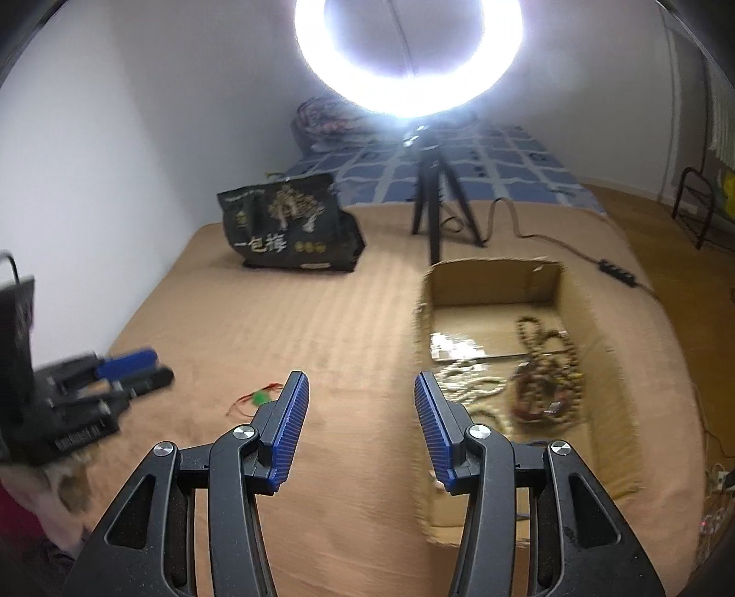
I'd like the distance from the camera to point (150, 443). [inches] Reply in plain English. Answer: From the lens, point (150, 443) is about 10.3 inches away.
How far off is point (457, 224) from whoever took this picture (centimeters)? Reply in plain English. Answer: Point (457, 224) appears at a camera distance of 45.7 centimeters.
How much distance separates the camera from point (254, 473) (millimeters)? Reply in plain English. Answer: From the viewpoint of this photo, point (254, 473) is 64 millimeters away.
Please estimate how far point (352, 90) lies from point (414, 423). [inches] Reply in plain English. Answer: The vector from point (352, 90) to point (414, 423) has a length of 14.8 inches.
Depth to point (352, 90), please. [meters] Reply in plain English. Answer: Measured from the camera, point (352, 90) is 0.270 meters away.
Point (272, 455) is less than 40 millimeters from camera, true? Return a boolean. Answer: false
